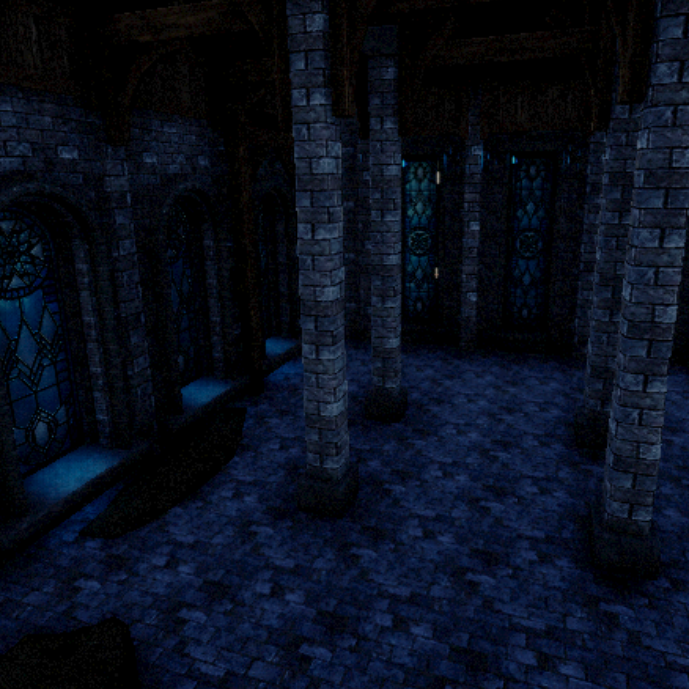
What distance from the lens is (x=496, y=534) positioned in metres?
7.04

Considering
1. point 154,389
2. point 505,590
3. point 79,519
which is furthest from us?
point 154,389

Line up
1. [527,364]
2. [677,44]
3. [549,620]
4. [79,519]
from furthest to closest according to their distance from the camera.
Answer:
[527,364] > [79,519] > [549,620] > [677,44]

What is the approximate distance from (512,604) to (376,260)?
19.2 feet

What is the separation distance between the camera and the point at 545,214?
42.0ft

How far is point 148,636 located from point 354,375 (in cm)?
767

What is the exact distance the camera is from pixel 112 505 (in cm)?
785

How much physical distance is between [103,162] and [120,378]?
3.25m

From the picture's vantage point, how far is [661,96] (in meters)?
4.65

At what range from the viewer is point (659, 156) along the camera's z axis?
482cm

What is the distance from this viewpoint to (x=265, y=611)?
6.05 m

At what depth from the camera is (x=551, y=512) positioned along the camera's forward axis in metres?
7.42

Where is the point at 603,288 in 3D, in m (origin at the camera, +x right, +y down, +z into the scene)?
(4.34, -0.95, 8.13)

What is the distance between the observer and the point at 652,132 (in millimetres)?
4786

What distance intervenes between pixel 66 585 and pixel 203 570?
1592mm

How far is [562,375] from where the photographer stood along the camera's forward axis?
40.3 feet

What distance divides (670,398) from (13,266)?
40.7 feet

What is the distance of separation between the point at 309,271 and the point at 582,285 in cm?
892

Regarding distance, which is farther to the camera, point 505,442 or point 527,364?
point 527,364

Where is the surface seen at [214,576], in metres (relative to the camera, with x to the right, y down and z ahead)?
(-1.57, 2.81, 6.59)

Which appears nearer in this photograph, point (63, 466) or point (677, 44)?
point (677, 44)

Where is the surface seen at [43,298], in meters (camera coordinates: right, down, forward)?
(-4.26, -0.69, 7.39)

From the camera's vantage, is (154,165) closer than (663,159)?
No
